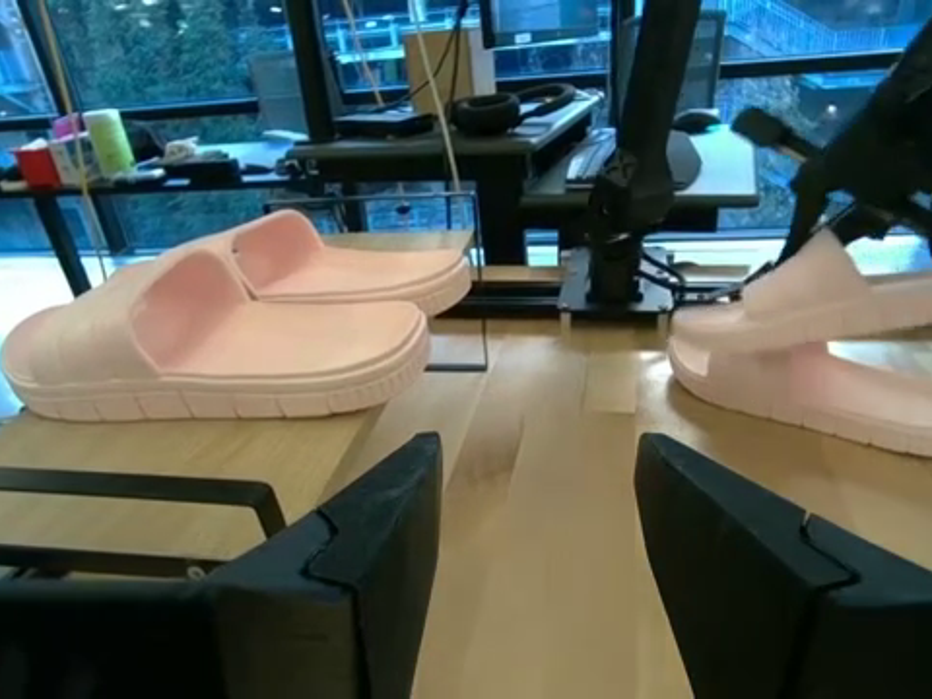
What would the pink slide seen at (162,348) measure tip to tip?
0.218 m.
